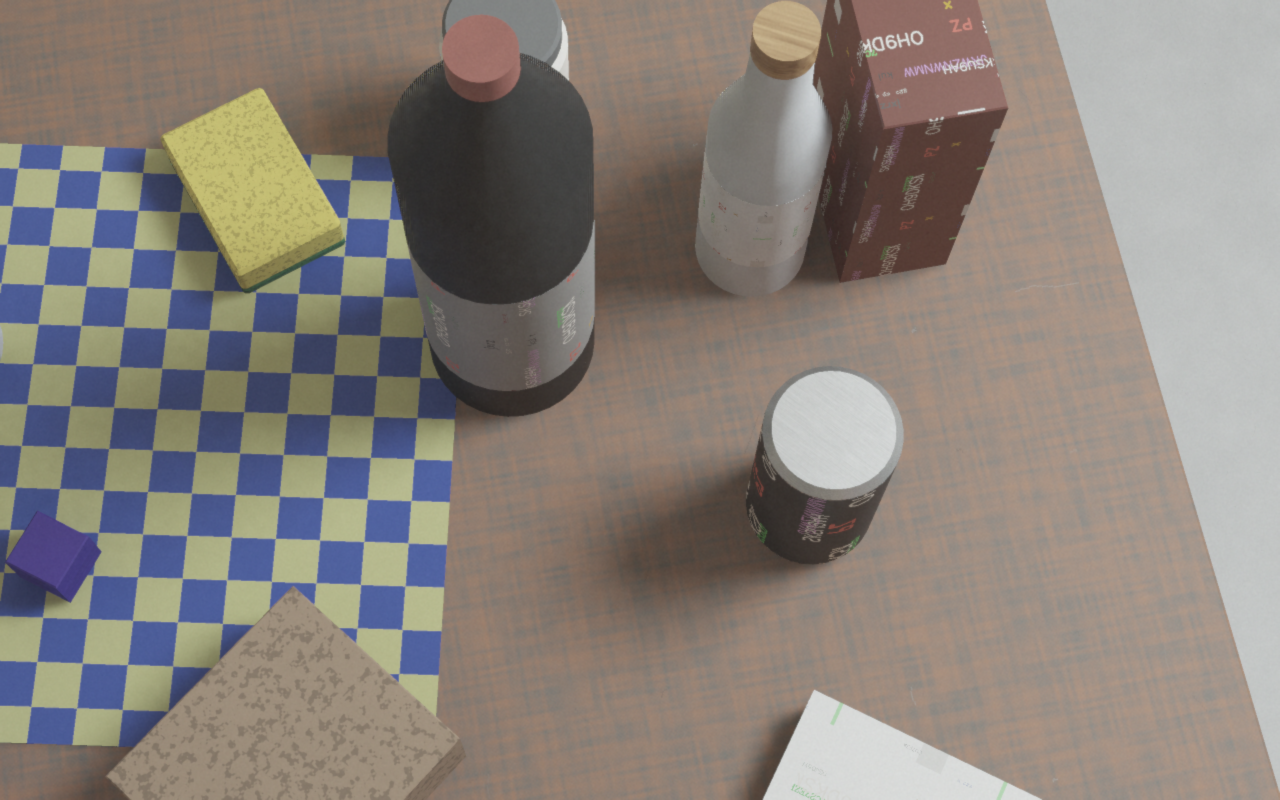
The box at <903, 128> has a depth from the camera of 94 centimetres.
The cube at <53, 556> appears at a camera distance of 102 centimetres.
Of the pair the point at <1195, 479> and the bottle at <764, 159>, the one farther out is the point at <1195, 479>.
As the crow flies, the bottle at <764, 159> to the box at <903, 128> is 7 centimetres.
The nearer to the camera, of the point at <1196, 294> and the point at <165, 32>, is the point at <165, 32>.
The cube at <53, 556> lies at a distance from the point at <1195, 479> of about 102 centimetres.
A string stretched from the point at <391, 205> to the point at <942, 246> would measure 30 centimetres.
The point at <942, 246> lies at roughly 109 centimetres from the camera.
